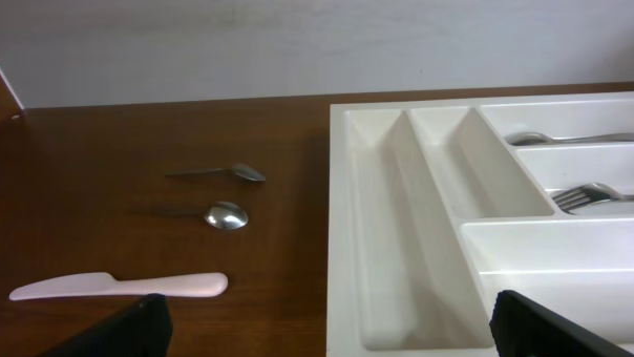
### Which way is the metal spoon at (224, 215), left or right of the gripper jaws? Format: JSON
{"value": "left"}

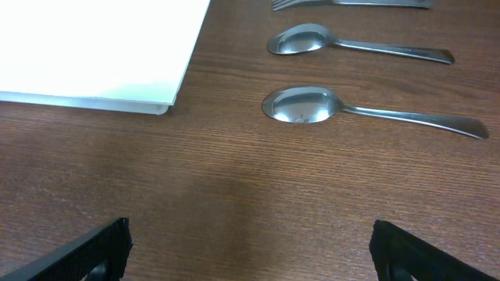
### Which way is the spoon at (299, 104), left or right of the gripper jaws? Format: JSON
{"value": "right"}

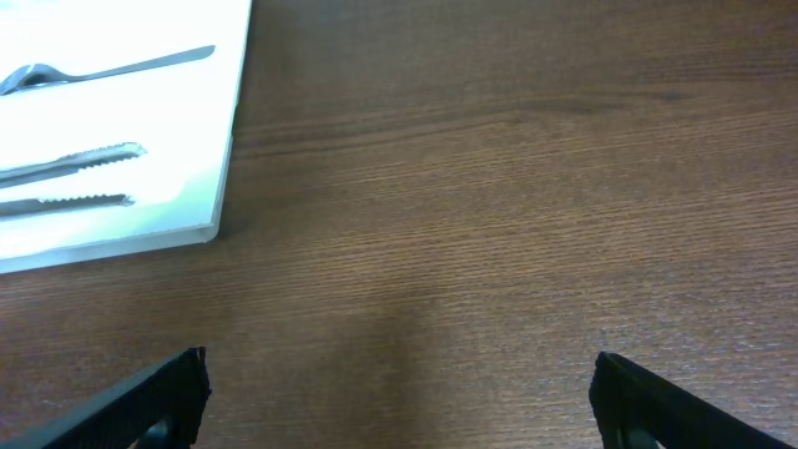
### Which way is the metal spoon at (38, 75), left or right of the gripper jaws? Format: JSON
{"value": "left"}

